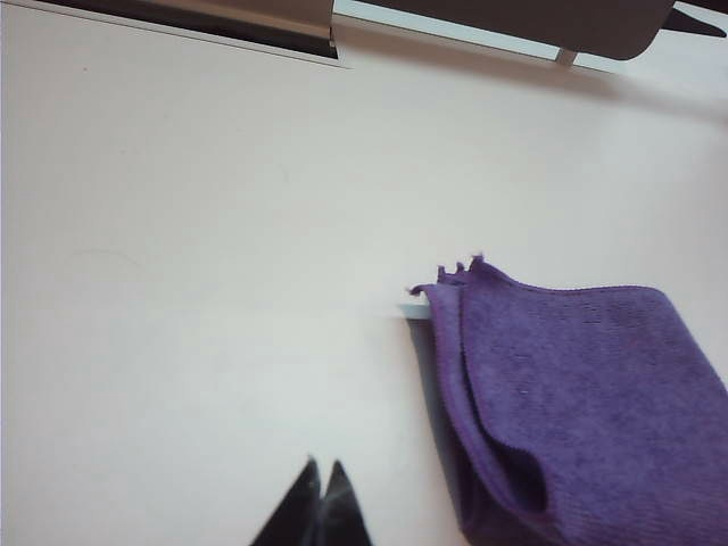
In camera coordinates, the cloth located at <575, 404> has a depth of 23 centimeters.
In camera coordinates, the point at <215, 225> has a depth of 28 centimeters.
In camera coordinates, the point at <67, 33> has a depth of 41 centimeters.
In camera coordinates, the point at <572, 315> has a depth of 28 centimeters.
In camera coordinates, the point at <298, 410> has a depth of 21 centimeters.
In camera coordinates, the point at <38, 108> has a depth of 32 centimeters.
